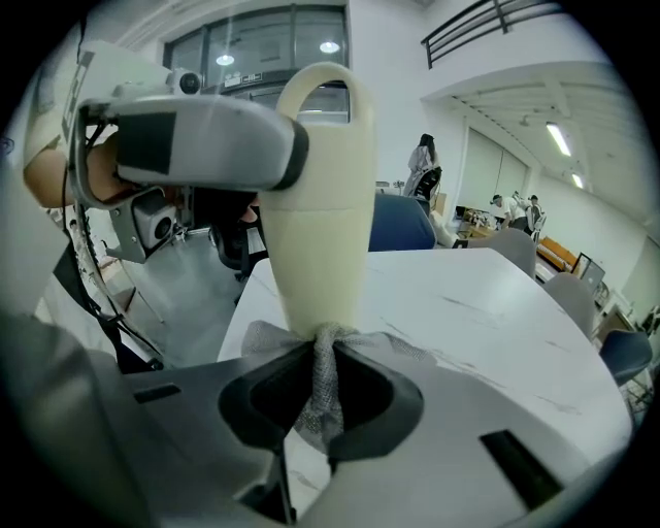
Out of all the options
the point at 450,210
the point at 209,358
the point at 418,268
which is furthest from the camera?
the point at 450,210

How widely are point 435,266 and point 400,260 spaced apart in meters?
0.08

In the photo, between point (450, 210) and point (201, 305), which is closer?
point (201, 305)

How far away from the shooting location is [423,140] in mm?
1427

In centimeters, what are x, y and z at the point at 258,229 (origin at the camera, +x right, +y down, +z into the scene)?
(-39.0, -21.6, 83.7)

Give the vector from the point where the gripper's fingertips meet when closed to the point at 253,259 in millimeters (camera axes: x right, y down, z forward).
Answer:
(-437, -100, 786)

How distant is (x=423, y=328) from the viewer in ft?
0.60

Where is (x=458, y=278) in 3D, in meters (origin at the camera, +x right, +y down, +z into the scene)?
(0.262, 0.024, 0.254)

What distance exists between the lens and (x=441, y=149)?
199.7 cm

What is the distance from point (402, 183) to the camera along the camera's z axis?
189.7cm

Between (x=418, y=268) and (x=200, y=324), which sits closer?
(x=418, y=268)

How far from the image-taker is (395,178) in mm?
2329

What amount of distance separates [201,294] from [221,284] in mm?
224

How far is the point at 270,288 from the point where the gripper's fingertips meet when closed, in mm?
171

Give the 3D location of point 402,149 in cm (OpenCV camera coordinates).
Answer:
(125.9, -195.0, 204.6)

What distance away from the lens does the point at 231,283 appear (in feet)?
4.66

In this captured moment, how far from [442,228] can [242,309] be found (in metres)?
3.03

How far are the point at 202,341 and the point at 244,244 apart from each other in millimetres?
807

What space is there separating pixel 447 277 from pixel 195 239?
133.10 inches

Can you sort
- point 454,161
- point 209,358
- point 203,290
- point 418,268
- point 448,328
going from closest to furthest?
point 448,328, point 418,268, point 209,358, point 203,290, point 454,161

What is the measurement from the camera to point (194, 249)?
2046mm

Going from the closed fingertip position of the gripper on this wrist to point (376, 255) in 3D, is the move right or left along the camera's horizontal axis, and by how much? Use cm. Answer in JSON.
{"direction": "right", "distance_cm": 11.8}

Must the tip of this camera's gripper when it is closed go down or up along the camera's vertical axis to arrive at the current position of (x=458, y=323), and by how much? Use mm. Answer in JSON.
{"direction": "down", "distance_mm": 29}

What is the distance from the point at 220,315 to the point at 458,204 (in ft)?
14.89

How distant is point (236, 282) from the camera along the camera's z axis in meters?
1.43

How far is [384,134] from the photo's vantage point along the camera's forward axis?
1.92 meters

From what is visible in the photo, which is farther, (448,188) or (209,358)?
(448,188)
